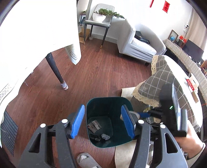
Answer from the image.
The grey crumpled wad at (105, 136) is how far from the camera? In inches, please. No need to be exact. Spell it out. Eighteen inches
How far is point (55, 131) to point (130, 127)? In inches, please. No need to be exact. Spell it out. Three inches
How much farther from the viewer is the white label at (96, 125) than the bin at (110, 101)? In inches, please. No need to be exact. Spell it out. Four inches
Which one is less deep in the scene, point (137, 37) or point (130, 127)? Point (130, 127)
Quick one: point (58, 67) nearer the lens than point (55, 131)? No
